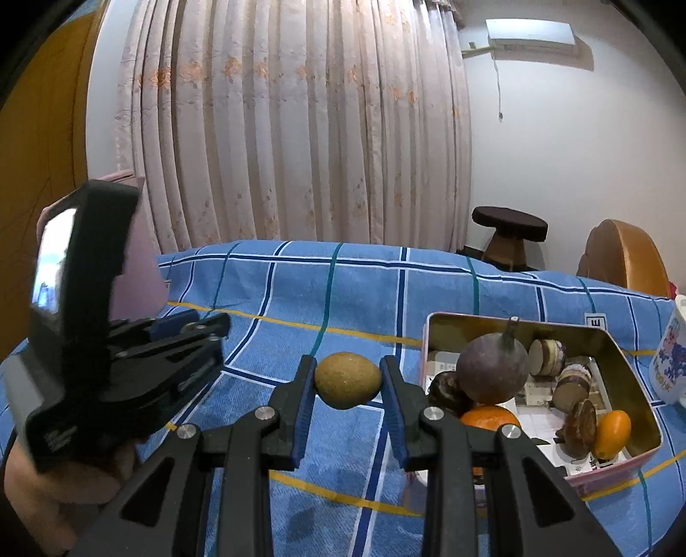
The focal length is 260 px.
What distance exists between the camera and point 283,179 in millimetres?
1074

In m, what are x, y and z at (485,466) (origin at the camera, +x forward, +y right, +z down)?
(0.061, 0.044, 0.053)

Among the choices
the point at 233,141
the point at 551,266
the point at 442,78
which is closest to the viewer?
the point at 233,141

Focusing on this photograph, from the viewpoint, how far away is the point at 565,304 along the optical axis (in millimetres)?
210

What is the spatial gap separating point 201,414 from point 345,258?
0.218 meters

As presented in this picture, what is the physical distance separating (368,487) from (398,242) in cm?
164.3

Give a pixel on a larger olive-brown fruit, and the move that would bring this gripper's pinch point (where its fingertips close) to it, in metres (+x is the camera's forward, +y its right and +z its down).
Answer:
(348, 378), offset (-0.029, 0.000, -0.003)

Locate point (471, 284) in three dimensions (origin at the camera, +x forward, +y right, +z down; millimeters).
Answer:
(244, 127, -11)

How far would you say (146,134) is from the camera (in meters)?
0.564

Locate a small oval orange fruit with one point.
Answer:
(612, 433)

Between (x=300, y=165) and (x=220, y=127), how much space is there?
404mm

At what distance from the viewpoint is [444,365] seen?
21.7 centimetres

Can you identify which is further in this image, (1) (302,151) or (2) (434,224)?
(2) (434,224)

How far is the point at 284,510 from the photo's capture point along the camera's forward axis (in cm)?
11.5

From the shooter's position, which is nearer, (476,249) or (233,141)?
(233,141)

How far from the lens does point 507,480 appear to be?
0.149ft

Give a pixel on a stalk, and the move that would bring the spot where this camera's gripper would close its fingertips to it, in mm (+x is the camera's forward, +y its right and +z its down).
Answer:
(509, 334), offset (8, 99, -12)

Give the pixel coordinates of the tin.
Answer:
[639,461]

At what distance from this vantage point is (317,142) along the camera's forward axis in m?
1.072

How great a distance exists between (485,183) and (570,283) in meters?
2.274

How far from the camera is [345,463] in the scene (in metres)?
0.147
